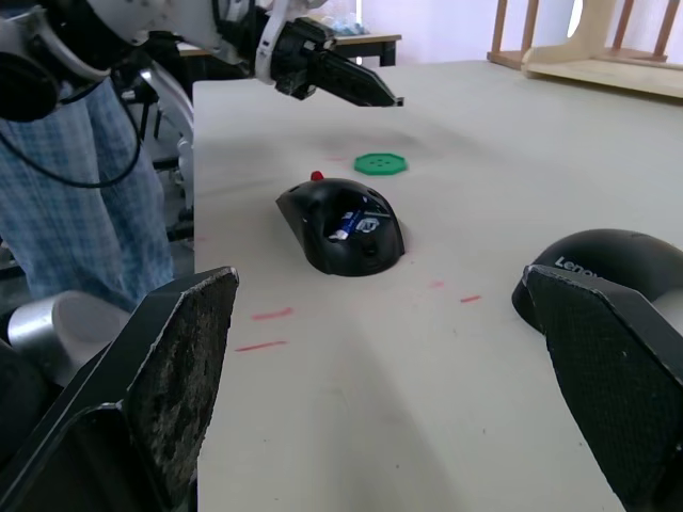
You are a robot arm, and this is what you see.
Is the mouse cover at (614, 272) less than 9 cm from the camera? Answer: no
Find the depth of the point at (260, 40). In centimetres, please. Just the number. Answer: 32.4
How far into the scene is the point at (344, 259), counting from the camera in centimetres? Just the number. Answer: 23.8
Which is farther away in this picture, the point at (418, 409) or the point at (115, 209)? Answer: point at (115, 209)
In this picture, how far from the camera is the point at (652, 447) in centimetres? Just the number. Answer: 6.1
How far does the camera sit from the point at (479, 428) in centimetres? Just the number. Answer: 15.6
What is the distance between the camera and the point at (112, 360) in centimetres? Just the number. Answer: 6.0
